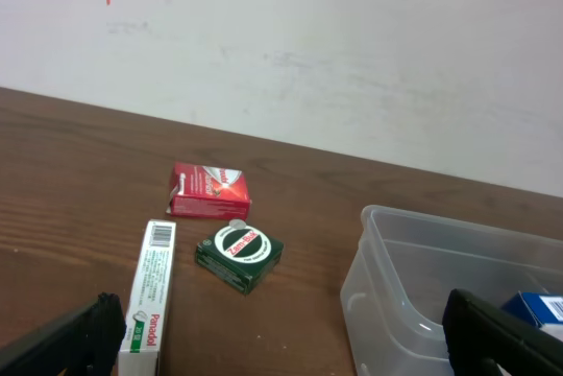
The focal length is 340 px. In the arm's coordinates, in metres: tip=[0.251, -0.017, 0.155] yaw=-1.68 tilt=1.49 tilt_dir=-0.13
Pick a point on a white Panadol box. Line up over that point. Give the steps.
White Panadol box: at (148, 303)
Going straight down, the gripper lands: below the image
Gap right in the image ≈ -0.055 m
Gap up in the image ≈ 0.088 m
Image right, in the arm's axes = (cos(yaw), sin(yaw)) = (cos(-1.68), sin(-1.68)) = (-0.109, -0.994)
Image up, in the arm's axes = (-sin(yaw), cos(yaw)) = (0.994, -0.109)
Move = gap right · image right + gap up · image up = -0.055 · (-0.109, -0.994) + 0.088 · (0.994, -0.109) = (0.093, 0.045) m
Target = tip + move = (0.251, -0.017) + (0.093, 0.045) = (0.344, 0.028) m
Length of the move = √(0.093² + 0.045²) = 0.103 m
Already lined up (within 0.02 m)? 0.103 ≥ 0.02, so no
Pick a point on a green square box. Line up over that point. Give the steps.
Green square box: at (240, 254)
Going straight down, the gripper lands: below the image
Gap right in the image ≈ 0.002 m
Gap up in the image ≈ 0.179 m
Image right, in the arm's axes = (cos(yaw), sin(yaw)) = (cos(-1.68), sin(-1.68)) = (-0.109, -0.994)
Image up, in the arm's axes = (-sin(yaw), cos(yaw)) = (0.994, -0.109)
Move = gap right · image right + gap up · image up = 0.002 · (-0.109, -0.994) + 0.179 · (0.994, -0.109) = (0.178, -0.021) m
Target = tip + move = (0.251, -0.017) + (0.178, -0.021) = (0.429, -0.038) m
Length of the move = √(0.178² + (-0.021)²) = 0.179 m
Already lined up (within 0.02 m)? 0.179 ≥ 0.02, so no
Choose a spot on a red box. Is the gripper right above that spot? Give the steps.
Red box: at (209, 190)
Going straight down, the gripper lands: below the image
Gap right in the image ≈ -0.043 m
Gap up in the image ≈ 0.265 m
Image right, in the arm's axes = (cos(yaw), sin(yaw)) = (cos(-1.68), sin(-1.68)) = (-0.109, -0.994)
Image up, in the arm's axes = (-sin(yaw), cos(yaw)) = (0.994, -0.109)
Move = gap right · image right + gap up · image up = -0.043 · (-0.109, -0.994) + 0.265 · (0.994, -0.109) = (0.268, 0.014) m
Target = tip + move = (0.251, -0.017) + (0.268, 0.014) = (0.519, -0.003) m
Length of the move = √(0.268² + 0.014²) = 0.268 m
Lined up (within 0.02 m)? 0.268 ≥ 0.02, so no
